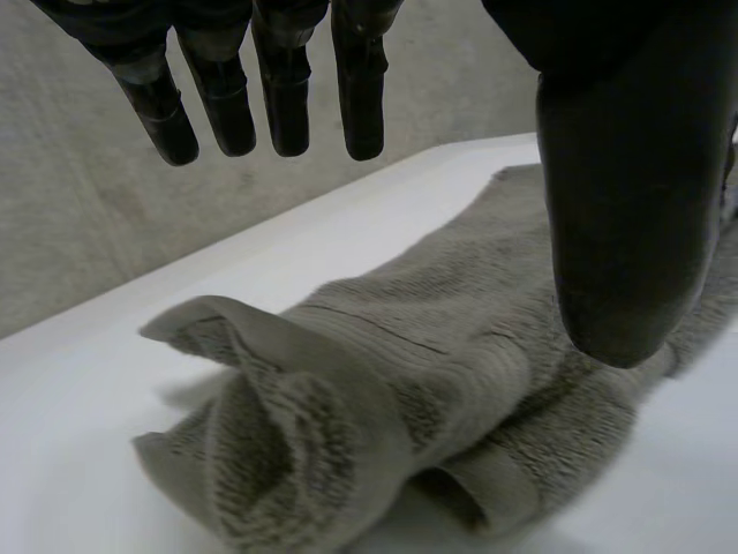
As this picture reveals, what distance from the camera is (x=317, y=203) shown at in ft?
2.441

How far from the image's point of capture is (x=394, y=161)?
90.3 centimetres

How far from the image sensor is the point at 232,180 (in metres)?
0.694

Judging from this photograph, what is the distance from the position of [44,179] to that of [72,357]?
0.259 m

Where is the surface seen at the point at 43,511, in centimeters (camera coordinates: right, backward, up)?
(-17.5, -24.0, -12.3)

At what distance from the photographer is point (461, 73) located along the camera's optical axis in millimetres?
994

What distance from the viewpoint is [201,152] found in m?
0.657

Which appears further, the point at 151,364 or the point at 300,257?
the point at 300,257

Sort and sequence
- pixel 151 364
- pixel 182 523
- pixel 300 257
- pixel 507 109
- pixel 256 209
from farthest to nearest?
pixel 507 109, pixel 256 209, pixel 300 257, pixel 151 364, pixel 182 523

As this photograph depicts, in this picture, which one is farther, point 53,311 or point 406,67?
point 406,67

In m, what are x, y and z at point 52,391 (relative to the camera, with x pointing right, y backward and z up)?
(-0.256, -0.361, -0.089)

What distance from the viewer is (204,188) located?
0.668m

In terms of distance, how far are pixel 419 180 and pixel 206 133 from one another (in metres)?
0.323

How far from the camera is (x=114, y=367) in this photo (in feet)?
1.226

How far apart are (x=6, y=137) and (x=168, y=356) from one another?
37.2 cm

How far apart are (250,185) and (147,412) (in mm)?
480

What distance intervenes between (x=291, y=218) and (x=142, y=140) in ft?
0.745

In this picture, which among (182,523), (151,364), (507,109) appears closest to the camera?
(182,523)

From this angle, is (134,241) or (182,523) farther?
(134,241)

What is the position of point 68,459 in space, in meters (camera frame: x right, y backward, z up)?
(-0.184, -0.274, -0.110)

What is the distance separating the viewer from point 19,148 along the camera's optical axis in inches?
20.64

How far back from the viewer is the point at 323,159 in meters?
0.793

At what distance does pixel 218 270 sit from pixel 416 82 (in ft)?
1.982
